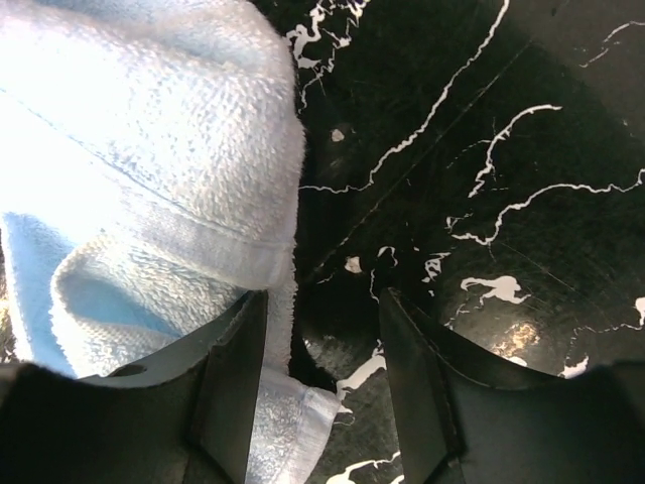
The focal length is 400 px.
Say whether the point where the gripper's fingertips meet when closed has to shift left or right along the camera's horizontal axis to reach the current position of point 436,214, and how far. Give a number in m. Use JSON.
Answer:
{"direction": "right", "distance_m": 0.042}

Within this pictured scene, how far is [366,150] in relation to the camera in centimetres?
14.4

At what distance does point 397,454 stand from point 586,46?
0.165 m

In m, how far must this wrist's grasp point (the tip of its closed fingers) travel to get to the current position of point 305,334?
0.022

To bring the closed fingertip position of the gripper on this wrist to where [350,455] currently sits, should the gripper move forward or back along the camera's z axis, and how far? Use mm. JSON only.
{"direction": "forward", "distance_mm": 18}

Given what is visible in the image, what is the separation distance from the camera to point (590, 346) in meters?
0.142

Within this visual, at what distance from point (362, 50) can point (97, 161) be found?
0.094 m

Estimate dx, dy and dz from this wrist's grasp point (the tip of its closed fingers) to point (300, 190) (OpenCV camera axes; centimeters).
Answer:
(-0.8, -4.1, 0.2)

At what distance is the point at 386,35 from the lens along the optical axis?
0.136 m

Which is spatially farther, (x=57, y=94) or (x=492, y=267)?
(x=492, y=267)

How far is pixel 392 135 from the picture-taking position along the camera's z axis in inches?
5.57

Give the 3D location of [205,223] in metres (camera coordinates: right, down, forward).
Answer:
(-0.036, -0.007, 0.119)

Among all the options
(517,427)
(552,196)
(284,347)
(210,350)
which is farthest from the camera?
(284,347)

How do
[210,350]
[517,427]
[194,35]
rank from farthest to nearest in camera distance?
[194,35]
[210,350]
[517,427]

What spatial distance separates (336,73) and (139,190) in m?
0.079

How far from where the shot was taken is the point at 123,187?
112 millimetres

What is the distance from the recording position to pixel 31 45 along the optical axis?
0.335 ft

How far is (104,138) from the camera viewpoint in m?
0.108

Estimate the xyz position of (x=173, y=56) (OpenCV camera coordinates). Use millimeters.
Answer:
(-42, -52, 107)

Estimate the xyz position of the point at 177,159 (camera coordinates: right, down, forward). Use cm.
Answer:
(-4.2, -2.4, 11.1)

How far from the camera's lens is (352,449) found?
167 mm

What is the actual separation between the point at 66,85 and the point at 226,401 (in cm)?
9.3

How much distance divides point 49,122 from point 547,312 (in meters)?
0.170

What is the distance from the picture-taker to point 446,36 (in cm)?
13.2

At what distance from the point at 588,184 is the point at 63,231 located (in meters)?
0.181

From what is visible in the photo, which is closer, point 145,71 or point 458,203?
point 145,71

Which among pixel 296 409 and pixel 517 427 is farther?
pixel 296 409
